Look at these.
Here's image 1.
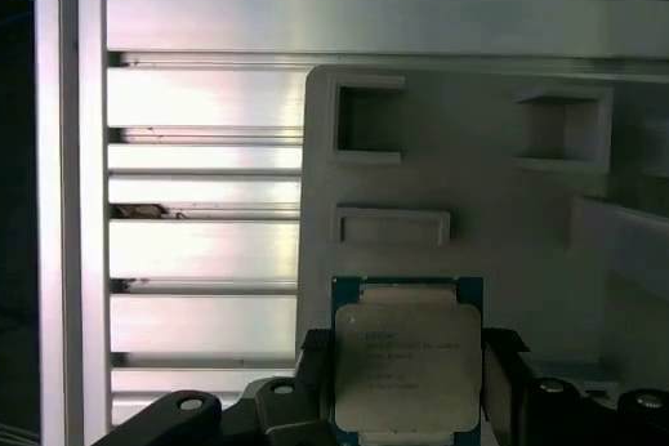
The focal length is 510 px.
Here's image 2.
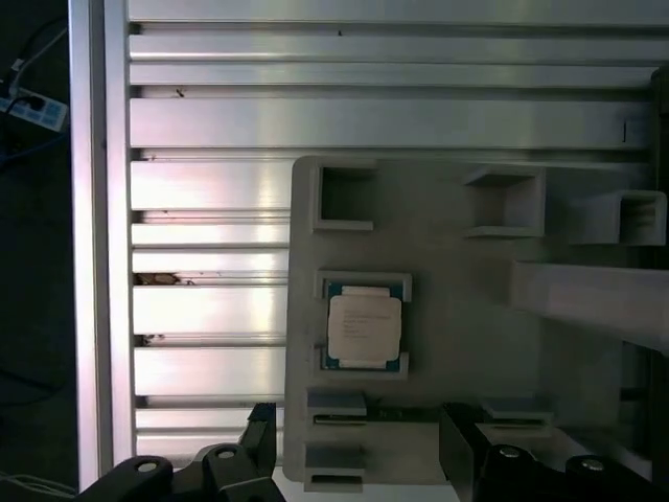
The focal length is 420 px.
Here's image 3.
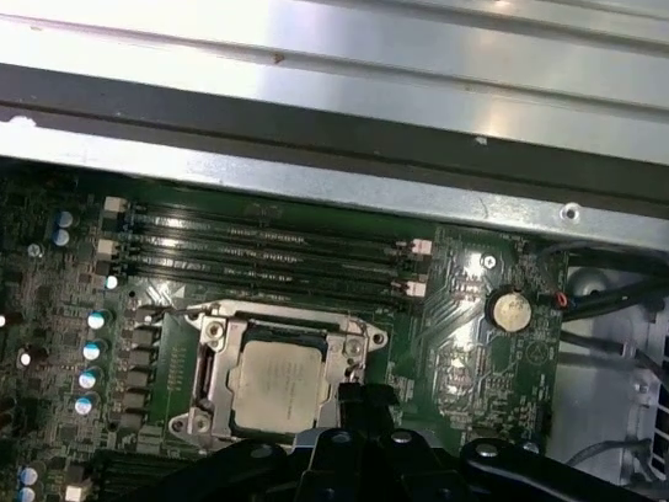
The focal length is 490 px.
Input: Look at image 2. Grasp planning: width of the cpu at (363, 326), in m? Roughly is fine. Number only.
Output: 0.04
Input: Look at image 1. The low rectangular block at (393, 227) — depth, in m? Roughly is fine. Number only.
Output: 0.25
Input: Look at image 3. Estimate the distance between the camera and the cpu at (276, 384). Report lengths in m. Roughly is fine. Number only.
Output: 0.24
